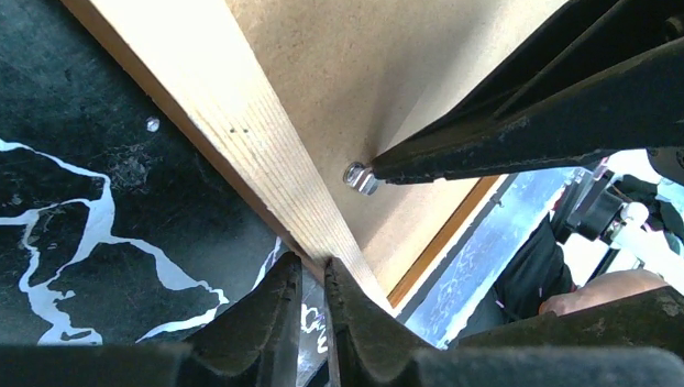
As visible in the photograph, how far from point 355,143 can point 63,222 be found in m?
0.079

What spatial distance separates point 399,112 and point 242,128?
75 mm

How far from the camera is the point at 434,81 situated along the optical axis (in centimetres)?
15.6

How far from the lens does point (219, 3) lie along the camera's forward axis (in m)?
0.068

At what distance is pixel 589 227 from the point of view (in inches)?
40.81

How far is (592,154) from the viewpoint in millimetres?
101

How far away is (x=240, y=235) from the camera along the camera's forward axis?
137 millimetres

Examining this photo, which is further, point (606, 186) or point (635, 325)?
point (606, 186)

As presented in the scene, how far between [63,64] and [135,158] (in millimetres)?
25

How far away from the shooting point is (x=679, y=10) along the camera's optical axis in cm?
10.6

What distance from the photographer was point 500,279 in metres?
1.028

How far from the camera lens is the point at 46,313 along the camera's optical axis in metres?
0.096

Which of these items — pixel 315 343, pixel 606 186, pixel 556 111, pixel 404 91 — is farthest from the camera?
pixel 606 186

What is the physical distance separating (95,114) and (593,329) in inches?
6.29

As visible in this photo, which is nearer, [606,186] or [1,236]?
[1,236]

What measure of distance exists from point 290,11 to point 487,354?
3.02 inches

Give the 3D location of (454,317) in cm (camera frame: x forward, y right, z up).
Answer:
(66.0, 15.5, -17.1)

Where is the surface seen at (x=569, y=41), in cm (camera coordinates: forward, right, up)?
(13.5, 6.3, 4.2)

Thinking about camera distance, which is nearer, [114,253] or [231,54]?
[231,54]

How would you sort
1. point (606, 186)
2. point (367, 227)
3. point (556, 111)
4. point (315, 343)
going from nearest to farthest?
point (556, 111), point (367, 227), point (315, 343), point (606, 186)

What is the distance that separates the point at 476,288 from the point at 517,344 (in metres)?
0.540

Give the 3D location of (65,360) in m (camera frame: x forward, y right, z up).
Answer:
(0.032, -0.019, -0.012)

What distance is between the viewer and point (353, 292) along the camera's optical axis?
10.8 cm
